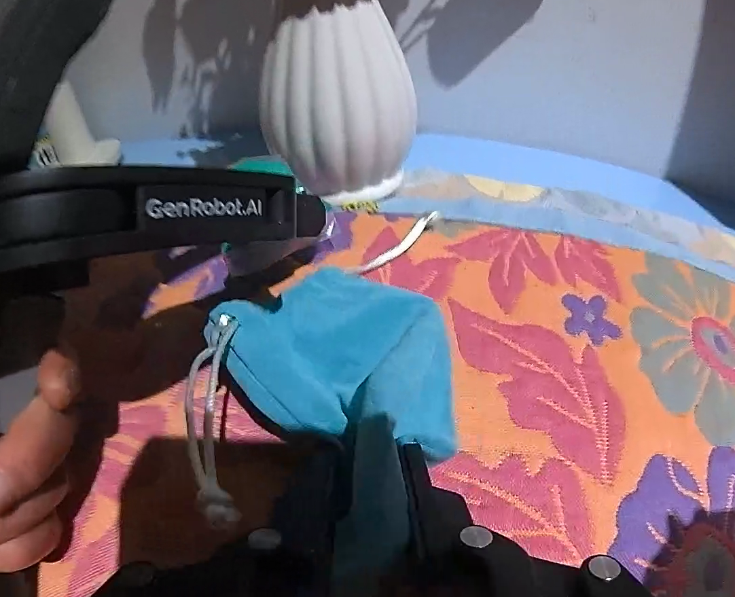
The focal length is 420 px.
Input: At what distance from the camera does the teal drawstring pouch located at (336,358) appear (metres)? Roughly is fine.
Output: That's 0.15 m.
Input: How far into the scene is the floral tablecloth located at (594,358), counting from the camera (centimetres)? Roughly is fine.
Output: Close to 15 cm.
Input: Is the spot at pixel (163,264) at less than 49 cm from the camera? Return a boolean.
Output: true
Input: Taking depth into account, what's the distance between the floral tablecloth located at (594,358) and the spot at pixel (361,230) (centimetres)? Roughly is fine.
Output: About 13 cm, straight-line.
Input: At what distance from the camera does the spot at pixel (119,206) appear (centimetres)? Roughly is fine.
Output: I'd estimate 7 cm.
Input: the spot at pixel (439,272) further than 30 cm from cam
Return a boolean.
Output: false
